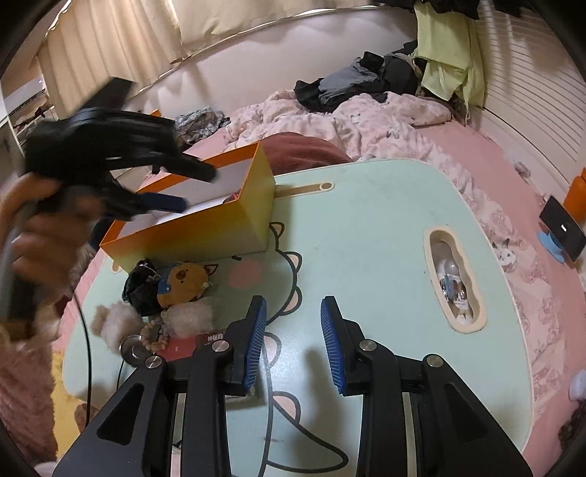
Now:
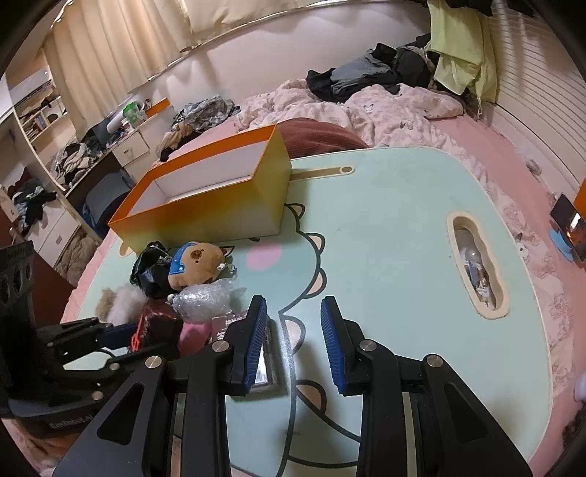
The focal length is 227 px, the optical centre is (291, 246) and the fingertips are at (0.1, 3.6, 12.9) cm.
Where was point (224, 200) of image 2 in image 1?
[212, 219]
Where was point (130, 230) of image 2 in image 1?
[120, 251]
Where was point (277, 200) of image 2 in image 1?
[262, 217]
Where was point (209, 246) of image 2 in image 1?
[194, 266]
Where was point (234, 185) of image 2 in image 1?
[222, 204]
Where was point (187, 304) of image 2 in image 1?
[174, 321]
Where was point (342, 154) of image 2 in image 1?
[324, 169]
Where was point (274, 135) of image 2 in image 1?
[258, 153]
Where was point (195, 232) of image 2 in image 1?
[181, 253]
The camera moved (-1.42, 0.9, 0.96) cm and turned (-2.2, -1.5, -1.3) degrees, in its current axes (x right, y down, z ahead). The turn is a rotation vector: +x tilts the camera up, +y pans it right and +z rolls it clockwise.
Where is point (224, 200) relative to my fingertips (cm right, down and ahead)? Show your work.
Same point in image 1: (212, 219)
Lens distortion: small
With the camera's turn undone = (212, 219) rotated by (2.2, 1.5, 1.3) degrees = (219, 209)
Shift in y = 209 − 200 = 9 px, too small to triangulate
Depth ≈ 18.6 cm
Right of the camera ≈ -5.7 cm
Down from the camera ≈ -3.9 cm
Offset = (right, down, depth) − fingertips = (-5.7, -3.9, 18.6) − (0.1, 3.6, 12.9) = (-5.8, -7.5, 5.7) cm
Would the fingertips close on that exact spot? no
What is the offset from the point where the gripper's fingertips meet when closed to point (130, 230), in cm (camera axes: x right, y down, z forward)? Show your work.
Same point in image 1: (120, 251)
Lens distortion: too large to triangulate
Depth ≈ 23.1 cm
Right of the camera ≈ -20.3 cm
Down from the camera ≈ -2.0 cm
Offset = (right, down, depth) − fingertips = (-20.3, -2.0, 23.1) − (0.1, 3.6, 12.9) = (-20.4, -5.6, 10.2) cm
Would the fingertips close on that exact spot? no
